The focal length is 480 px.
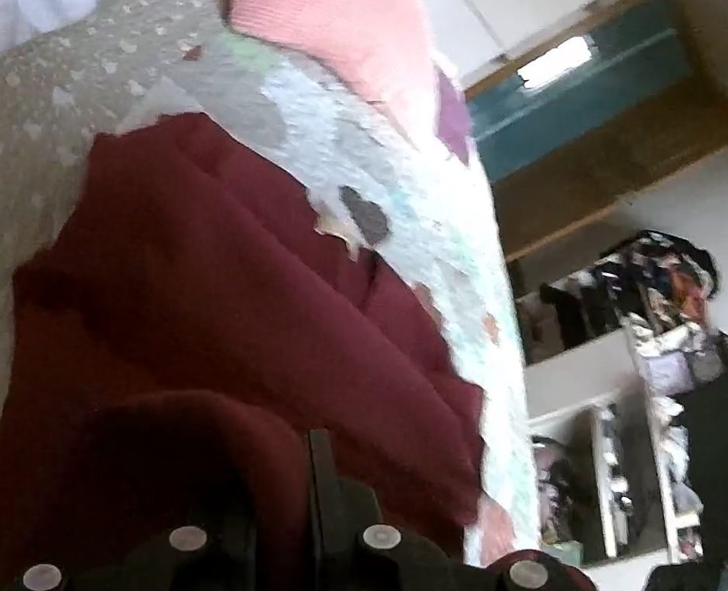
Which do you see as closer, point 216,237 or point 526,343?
point 216,237

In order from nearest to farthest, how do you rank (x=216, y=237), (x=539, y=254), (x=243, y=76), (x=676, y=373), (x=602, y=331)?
1. (x=216, y=237)
2. (x=243, y=76)
3. (x=676, y=373)
4. (x=602, y=331)
5. (x=539, y=254)

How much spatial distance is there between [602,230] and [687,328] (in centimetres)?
87.2

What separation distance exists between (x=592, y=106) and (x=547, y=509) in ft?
9.027

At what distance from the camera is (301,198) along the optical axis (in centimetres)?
37.4

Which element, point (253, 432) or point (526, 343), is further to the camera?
point (526, 343)

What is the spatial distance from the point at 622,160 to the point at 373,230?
9.151 feet

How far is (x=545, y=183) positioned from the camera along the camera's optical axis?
9.867ft

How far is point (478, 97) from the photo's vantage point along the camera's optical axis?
2.997 meters

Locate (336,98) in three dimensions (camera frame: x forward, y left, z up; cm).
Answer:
(55.3, 2.8, 24.5)

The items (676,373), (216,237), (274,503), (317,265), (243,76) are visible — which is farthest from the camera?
(676,373)

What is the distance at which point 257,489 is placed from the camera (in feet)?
0.291

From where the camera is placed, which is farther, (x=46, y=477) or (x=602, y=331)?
(x=602, y=331)

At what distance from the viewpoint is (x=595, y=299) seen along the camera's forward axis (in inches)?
87.70

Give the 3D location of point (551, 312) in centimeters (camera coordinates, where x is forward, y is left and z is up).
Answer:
(237.9, -100.5, -8.0)

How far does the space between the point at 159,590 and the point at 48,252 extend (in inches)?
7.03

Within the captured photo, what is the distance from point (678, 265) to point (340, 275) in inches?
88.42

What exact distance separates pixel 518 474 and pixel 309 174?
43.4 centimetres

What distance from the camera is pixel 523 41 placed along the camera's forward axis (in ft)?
6.452

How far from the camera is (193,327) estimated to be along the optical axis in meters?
0.209

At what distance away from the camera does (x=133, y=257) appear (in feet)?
0.651

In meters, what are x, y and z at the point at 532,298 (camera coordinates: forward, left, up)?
(2.518, -0.943, -0.006)

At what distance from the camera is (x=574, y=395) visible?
1.753 meters
